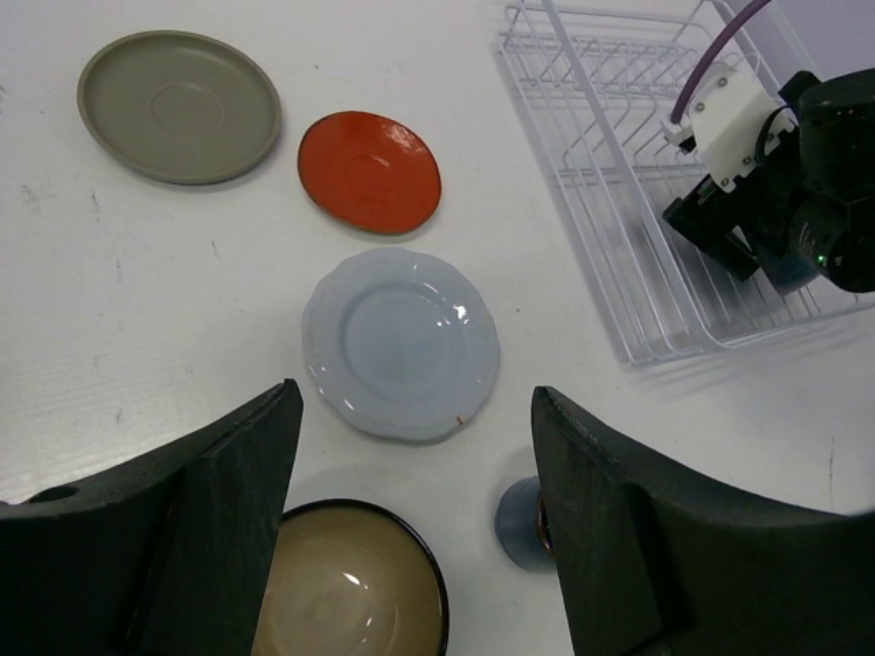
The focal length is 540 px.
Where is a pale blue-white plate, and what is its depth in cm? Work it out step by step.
Pixel: (402, 354)
Opposite edges: (330, 273), (472, 416)
Size in the image = sqrt((472 - 330)^2 + (416 - 273)^2) = 202 px
Real size: about 14.8 cm
Distance = focal length * real size / size in the image = 540 * 14.8 / 202 = 39.6 cm
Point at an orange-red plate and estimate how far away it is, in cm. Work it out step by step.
Pixel: (365, 170)
Opposite edges: (303, 138), (436, 205)
Size in the image = sqrt((436 - 303)^2 + (205 - 138)^2) = 149 px
Real size: about 12.1 cm
Distance = focal length * real size / size in the image = 540 * 12.1 / 149 = 43.9 cm
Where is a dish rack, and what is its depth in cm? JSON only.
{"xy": [661, 299], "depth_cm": 51.8}
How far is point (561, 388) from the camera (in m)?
0.446
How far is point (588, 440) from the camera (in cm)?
10.2
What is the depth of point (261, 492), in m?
0.119
